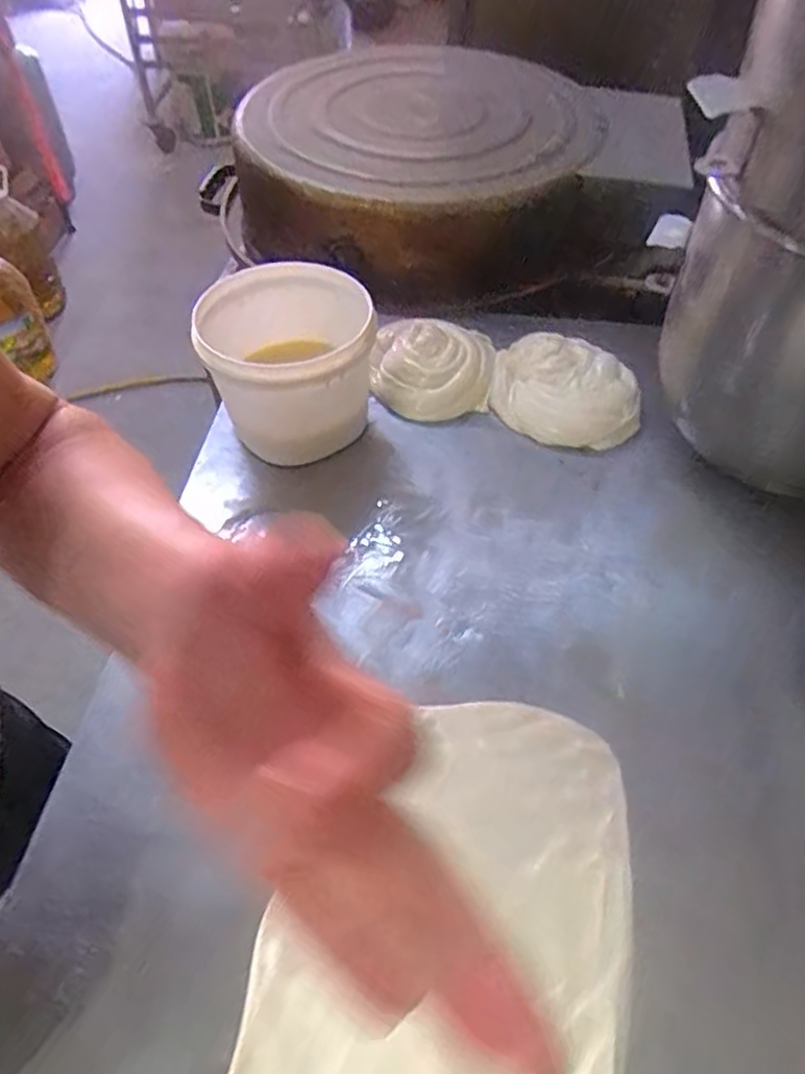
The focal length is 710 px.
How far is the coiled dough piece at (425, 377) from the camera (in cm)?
87.3
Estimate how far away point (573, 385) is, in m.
0.84
